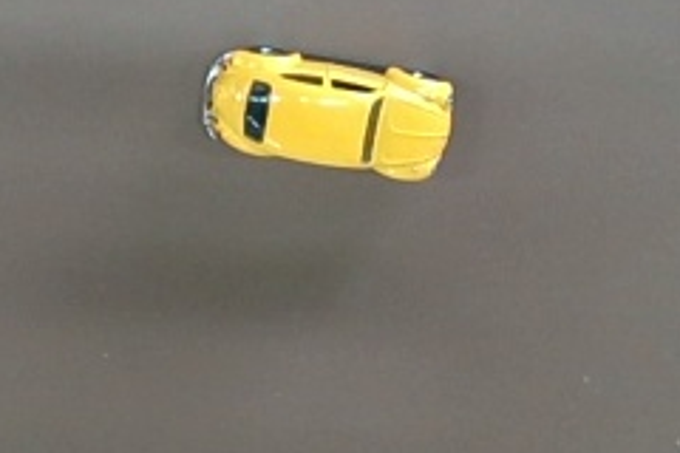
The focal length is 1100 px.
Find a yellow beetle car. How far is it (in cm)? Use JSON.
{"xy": [321, 111], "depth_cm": 46.3}
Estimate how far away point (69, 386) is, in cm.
54.2
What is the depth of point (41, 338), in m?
0.535
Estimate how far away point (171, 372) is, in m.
0.540
